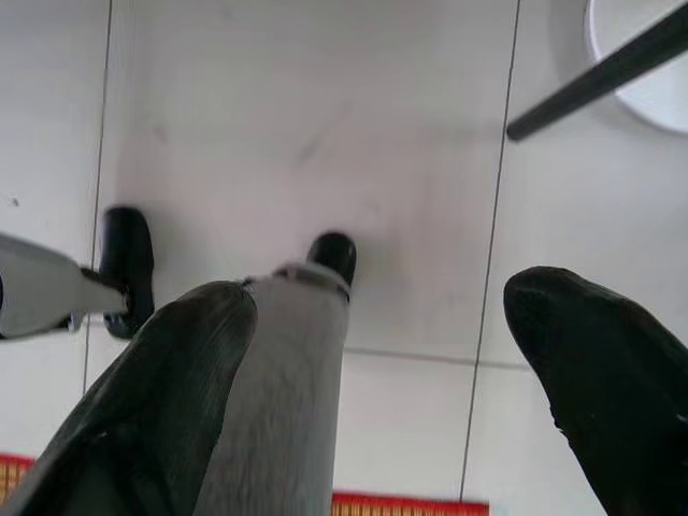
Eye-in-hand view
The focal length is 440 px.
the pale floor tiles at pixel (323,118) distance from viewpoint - 23.2 in
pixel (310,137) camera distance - 23.2 in
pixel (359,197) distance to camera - 23.2 in
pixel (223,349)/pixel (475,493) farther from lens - pixel (475,493)
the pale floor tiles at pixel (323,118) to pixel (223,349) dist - 21.4 in
